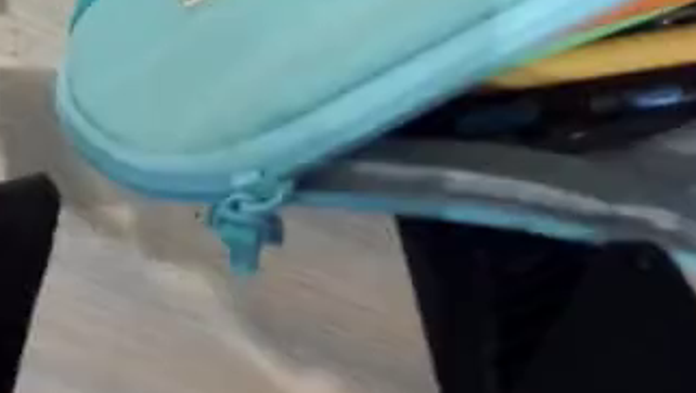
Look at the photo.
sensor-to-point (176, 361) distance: 11.5 inches
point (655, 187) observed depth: 9.1 inches
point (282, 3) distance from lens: 6.7 inches
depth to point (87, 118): 7.0 inches
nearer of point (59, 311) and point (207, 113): point (207, 113)
